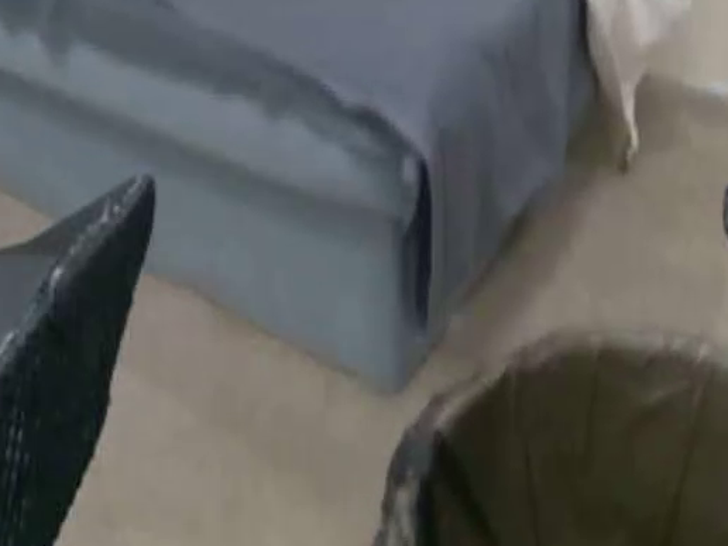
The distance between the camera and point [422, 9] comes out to 0.64 m.
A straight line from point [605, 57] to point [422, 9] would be 0.32 m long.
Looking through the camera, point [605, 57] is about 0.84 m away.
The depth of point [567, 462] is 0.40 m.
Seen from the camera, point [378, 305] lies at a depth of 0.65 m.
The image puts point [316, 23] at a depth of 0.62 m.
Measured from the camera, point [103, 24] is 0.71 m away.
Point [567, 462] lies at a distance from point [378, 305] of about 0.28 m.
